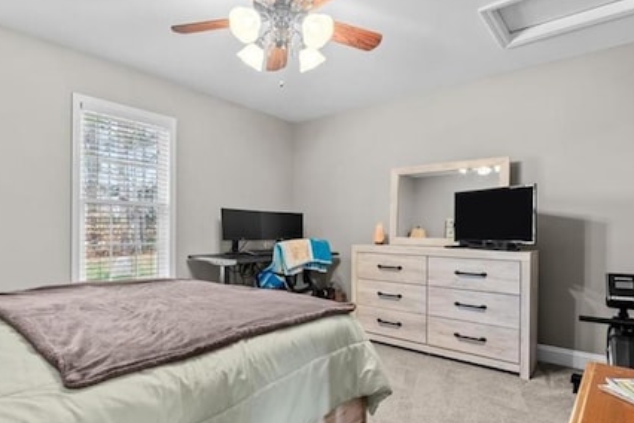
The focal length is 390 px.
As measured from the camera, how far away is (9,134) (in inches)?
108

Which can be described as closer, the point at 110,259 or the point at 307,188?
the point at 110,259

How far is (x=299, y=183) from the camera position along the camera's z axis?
5.11m

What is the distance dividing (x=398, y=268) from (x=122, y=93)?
291cm

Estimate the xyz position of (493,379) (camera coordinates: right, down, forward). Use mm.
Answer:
(1287, 1237, 2852)

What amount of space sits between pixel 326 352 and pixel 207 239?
281 centimetres

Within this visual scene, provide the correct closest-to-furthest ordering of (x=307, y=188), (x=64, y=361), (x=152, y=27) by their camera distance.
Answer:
(x=64, y=361), (x=152, y=27), (x=307, y=188)

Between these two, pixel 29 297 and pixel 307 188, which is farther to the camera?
pixel 307 188

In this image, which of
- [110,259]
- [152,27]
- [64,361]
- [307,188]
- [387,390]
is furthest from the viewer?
[307,188]

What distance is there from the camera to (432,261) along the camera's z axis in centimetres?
342

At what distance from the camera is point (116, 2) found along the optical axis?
2507 mm

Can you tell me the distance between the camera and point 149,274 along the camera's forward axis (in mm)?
3583

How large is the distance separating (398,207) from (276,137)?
1.82m

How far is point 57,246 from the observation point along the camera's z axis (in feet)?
9.71

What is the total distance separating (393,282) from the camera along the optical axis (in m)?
3.63

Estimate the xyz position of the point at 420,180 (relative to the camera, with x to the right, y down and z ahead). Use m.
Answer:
(1.07, -0.30, 4.15)

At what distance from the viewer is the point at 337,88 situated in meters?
3.99

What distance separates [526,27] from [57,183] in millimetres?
3711

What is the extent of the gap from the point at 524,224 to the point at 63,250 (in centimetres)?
363

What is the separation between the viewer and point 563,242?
3.30 m

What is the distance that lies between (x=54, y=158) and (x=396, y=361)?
125 inches

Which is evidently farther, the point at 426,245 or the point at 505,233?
the point at 426,245

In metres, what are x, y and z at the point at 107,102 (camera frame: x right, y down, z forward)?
(-1.78, -0.92, 3.30)
